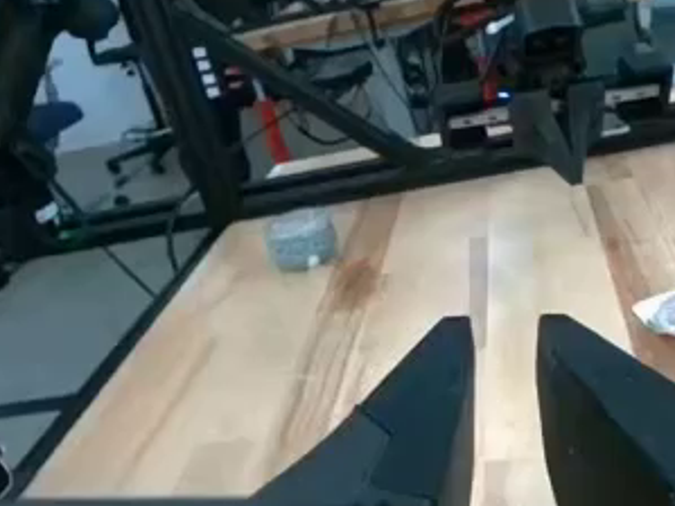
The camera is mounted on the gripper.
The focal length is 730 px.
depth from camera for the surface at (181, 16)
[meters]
I'd estimate 0.747 m.

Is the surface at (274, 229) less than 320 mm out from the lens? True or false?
False.

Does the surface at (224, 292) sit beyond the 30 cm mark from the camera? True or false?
True.

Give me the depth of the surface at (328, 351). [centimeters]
Roughly 51.0 cm.

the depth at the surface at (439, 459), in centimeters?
The surface at (439, 459) sits about 6.6 cm away.

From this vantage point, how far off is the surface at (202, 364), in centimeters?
The surface at (202, 364) sits about 54.5 cm away.

